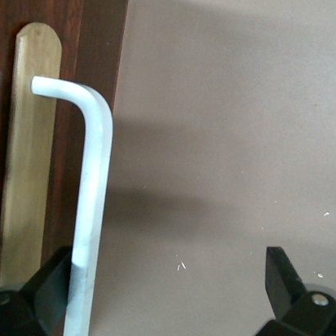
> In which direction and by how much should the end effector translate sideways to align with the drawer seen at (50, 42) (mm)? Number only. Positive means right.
-57
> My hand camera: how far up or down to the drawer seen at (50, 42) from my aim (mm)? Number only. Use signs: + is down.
-111
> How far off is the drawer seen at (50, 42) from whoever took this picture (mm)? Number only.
149
